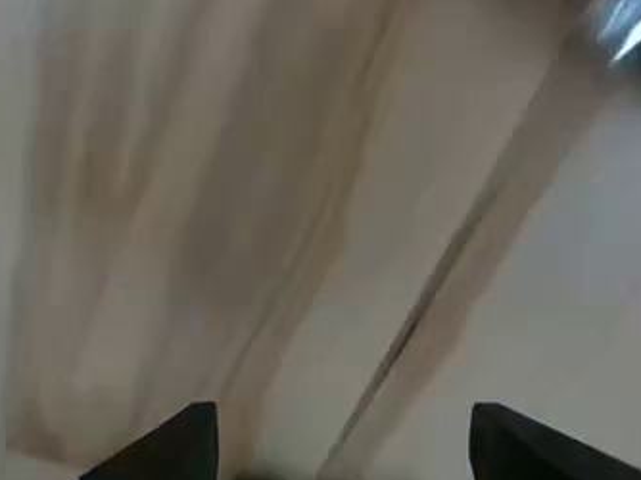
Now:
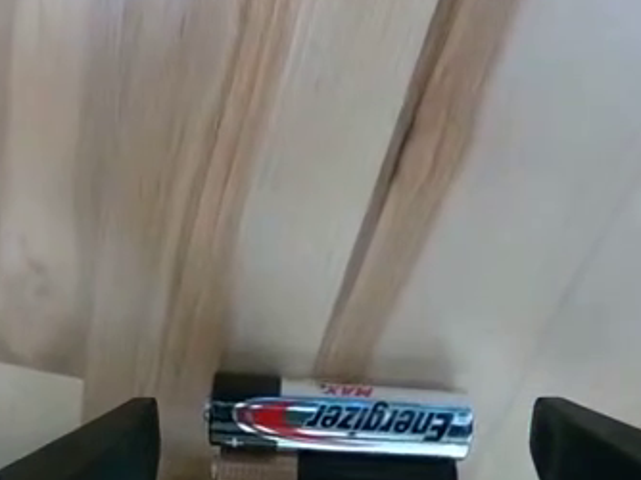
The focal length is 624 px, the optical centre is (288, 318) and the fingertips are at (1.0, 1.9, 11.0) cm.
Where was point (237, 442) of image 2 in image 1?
out of view
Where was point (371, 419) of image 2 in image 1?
out of view
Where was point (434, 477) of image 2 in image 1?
out of view
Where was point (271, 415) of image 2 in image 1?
out of view
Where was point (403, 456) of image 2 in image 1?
out of view
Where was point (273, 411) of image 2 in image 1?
out of view
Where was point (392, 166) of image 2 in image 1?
[397, 349]
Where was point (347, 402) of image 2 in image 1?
out of view
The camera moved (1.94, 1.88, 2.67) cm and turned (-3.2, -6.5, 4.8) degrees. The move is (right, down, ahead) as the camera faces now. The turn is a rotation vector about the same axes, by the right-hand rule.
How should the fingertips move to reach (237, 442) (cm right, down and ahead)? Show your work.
Same point in image 1: out of view, so can't triangulate
Depth ≈ 10.9 cm
Right of the camera = (x − centre x) × depth / focal length = (237 − 288) × 10.9 / 624 = -0.9 cm
Down from the camera = (y − centre y) × depth / focal length = (442 − 318) × 10.9 / 624 = 2.2 cm
From the fingertips = (right, down, depth) − fingertips = (-0.9, 2.2, 10.9) − (1.0, 1.9, 11.0) = (-1.9, 0.3, -0.1) cm
Is that point where the fingertips would close? yes
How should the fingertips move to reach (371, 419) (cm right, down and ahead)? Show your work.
Same point in image 1: out of view, so can't triangulate
Depth ≈ 10.7 cm
Right of the camera = (x − centre x) × depth / focal length = (371 − 288) × 10.7 / 624 = 1.4 cm
Down from the camera = (y − centre y) × depth / focal length = (419 − 318) × 10.7 / 624 = 1.7 cm
From the fingertips = (right, down, depth) − fingertips = (1.4, 1.7, 10.7) − (1.0, 1.9, 11.0) = (0.4, -0.2, -0.3) cm
Is that point where the fingertips would close? yes
